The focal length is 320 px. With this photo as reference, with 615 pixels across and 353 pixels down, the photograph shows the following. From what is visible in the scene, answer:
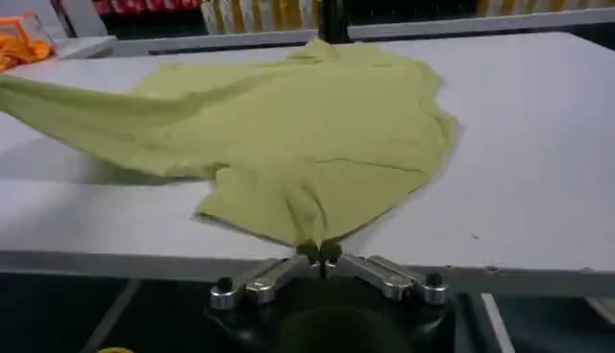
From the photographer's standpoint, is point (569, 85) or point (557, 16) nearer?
point (569, 85)

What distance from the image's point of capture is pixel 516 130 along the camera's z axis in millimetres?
349

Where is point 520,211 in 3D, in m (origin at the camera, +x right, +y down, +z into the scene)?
(0.165, 0.023, 0.249)

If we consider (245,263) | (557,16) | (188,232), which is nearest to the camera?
(245,263)

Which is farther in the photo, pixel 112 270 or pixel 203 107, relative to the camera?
pixel 203 107

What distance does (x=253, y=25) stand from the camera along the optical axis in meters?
1.17

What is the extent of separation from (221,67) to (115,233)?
0.41 metres

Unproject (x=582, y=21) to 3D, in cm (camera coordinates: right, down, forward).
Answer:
(86.7, -51.5, 100.9)

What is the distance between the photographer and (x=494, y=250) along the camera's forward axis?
0.720ft

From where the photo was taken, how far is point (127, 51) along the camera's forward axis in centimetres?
124.1

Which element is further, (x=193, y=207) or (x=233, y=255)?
(x=193, y=207)

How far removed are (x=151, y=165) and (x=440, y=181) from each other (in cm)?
28.6

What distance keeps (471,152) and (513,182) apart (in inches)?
2.13

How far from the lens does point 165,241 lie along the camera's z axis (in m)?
0.25

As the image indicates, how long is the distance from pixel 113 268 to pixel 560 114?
48.9 centimetres

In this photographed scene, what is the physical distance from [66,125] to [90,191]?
7.5cm

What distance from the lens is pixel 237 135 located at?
376 millimetres

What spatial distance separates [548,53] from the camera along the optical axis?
55.0 cm

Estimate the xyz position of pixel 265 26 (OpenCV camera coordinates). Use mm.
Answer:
(-167, -573, 1161)

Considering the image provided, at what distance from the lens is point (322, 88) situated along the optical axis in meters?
0.47

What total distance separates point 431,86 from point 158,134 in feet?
1.23

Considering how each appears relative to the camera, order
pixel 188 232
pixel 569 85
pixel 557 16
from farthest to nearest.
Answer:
pixel 557 16
pixel 569 85
pixel 188 232

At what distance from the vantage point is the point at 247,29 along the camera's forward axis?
117.5cm
